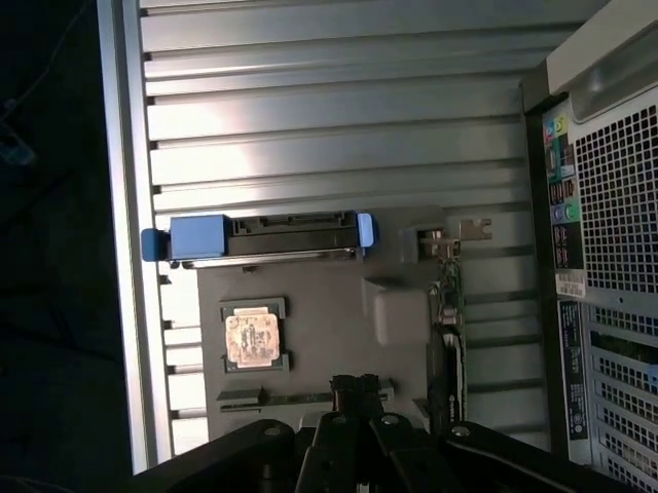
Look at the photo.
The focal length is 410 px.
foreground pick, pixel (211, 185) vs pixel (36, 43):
pixel (211, 185)
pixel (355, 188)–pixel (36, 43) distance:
53.6 in
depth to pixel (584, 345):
13.4 in
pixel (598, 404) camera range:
12.9 in
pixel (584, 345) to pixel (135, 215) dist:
16.0 in
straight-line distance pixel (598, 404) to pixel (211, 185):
14.7 in
